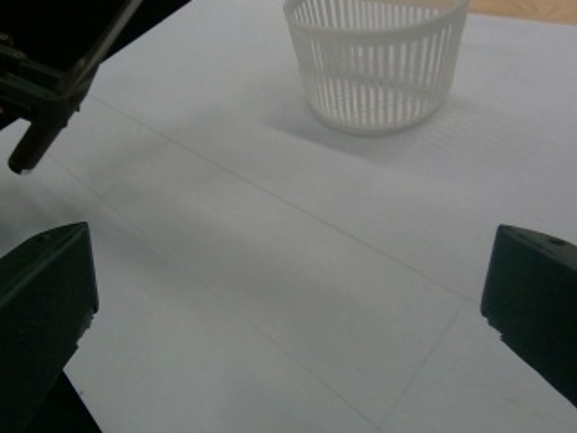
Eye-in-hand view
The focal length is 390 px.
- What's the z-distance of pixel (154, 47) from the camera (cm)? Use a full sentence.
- The picture puts pixel (154, 47) at a depth of 53.7 cm.
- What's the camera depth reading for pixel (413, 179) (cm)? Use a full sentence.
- The picture puts pixel (413, 179) at a depth of 30.6 cm.
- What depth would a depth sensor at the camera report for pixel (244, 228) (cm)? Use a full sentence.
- The distance between the camera and pixel (244, 228) comes out to 30.9 cm.
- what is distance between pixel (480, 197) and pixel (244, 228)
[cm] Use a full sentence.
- Pixel (480, 197) and pixel (244, 228) sit about 17.1 cm from each other.
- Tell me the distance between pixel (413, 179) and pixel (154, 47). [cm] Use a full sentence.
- A string stretched from pixel (413, 179) to pixel (154, 47) would measure 42.2 cm.
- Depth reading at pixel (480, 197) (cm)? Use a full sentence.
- The z-distance from the camera to pixel (480, 197) is 28.6 cm.
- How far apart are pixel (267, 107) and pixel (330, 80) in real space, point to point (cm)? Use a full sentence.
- Pixel (267, 107) and pixel (330, 80) are 9.9 cm apart.
